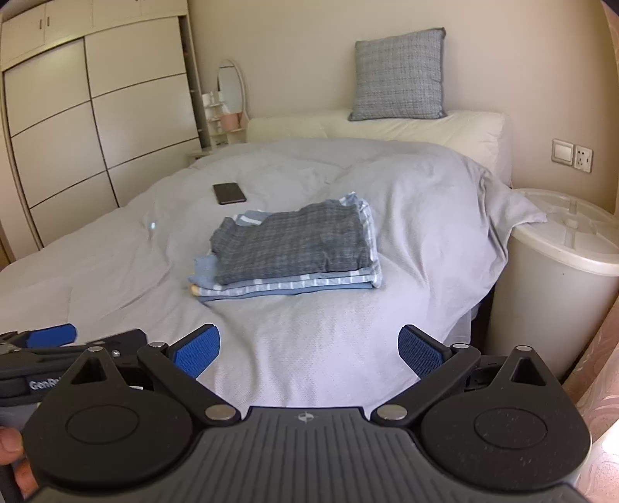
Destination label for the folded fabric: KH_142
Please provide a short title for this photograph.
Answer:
Gripper Facing a Bedroom Scene
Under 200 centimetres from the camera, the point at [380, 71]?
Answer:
Yep.
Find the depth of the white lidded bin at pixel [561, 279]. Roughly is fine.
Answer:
Roughly 48 centimetres.
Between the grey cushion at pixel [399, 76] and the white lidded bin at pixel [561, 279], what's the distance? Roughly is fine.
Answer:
Roughly 88 centimetres.
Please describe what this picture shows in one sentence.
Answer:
A black gripper with blue pads is positioned before a bed in a bedroom, on which folded fabric and a dark phone are resting.
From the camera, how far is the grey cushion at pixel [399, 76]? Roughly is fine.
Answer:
Roughly 88 centimetres.
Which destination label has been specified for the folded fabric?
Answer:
The specified destination label is KH_142.
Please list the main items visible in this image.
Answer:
Bed, cushion, folded fabric, phone, wardrobe, mirror, lidded bin, gripper
